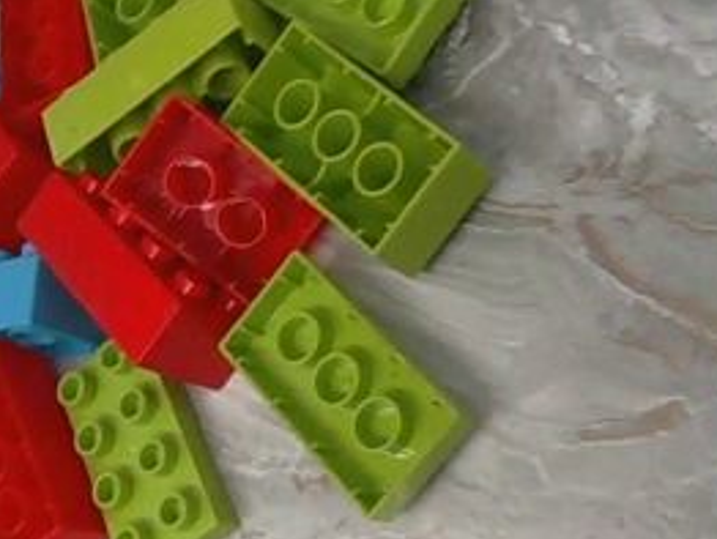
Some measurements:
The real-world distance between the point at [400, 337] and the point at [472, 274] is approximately 2.3cm.
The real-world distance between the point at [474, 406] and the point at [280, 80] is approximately 9.6cm.
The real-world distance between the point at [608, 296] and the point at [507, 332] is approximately 2.5cm.
